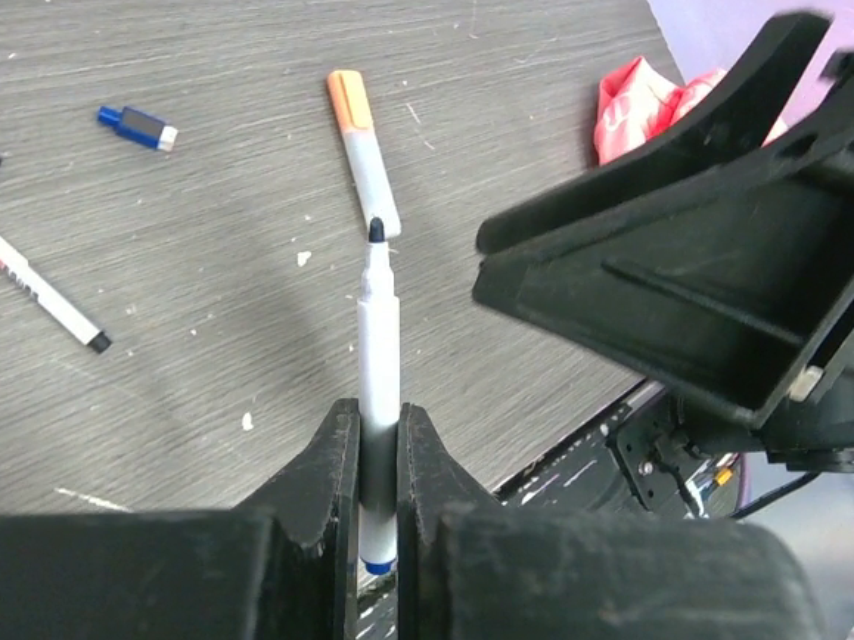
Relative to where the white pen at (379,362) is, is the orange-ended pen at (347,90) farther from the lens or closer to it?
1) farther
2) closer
1)
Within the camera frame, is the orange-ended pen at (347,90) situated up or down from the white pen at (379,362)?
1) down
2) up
2)
